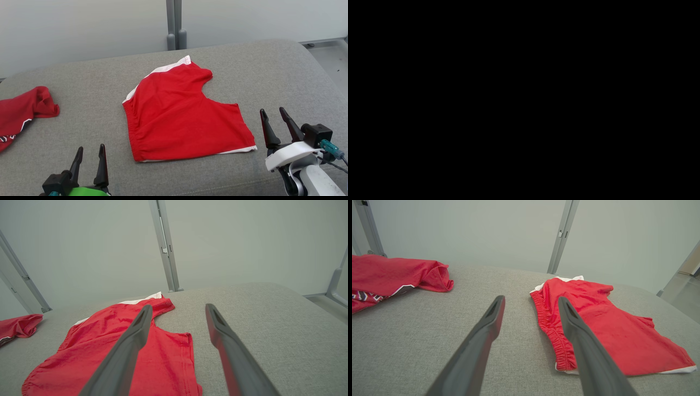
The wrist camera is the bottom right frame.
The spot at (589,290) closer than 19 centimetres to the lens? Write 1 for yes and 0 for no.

0

